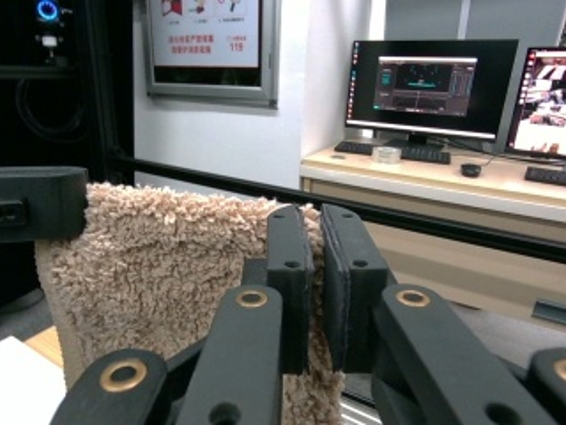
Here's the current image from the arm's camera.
The actual distance between point x=504, y=29 and point x=303, y=89 is close to 0.9 m.
The range from the camera to point x=303, y=89 is 1.3 m.
The nearer to the camera, of point x=145, y=45 and point x=395, y=202, is point x=395, y=202.
The 3D distance between point x=395, y=202 and point x=492, y=131 comes to 0.5 m.
From the lens, point x=504, y=29 is about 1.5 m away.
The actual distance between point x=145, y=45 and point x=71, y=18 is close to 0.3 m.
The range from the camera to point x=535, y=57 is 1.3 m.
